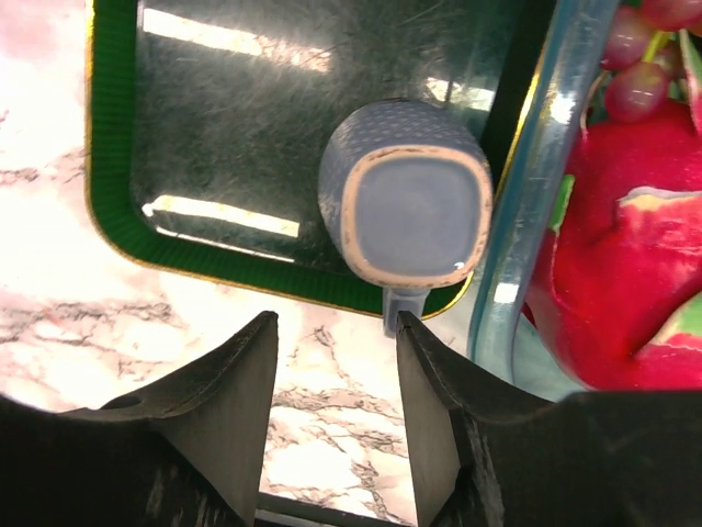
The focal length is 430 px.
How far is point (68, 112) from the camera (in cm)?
20.5
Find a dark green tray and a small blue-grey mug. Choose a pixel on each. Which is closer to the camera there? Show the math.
Dark green tray: pixel (472, 38), depth ≈ 18.6 cm
Small blue-grey mug: pixel (406, 197), depth ≈ 12.1 cm
Comparison: 12.1 < 18.6
Answer: small blue-grey mug
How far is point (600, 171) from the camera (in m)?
0.141
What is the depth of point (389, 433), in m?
0.261
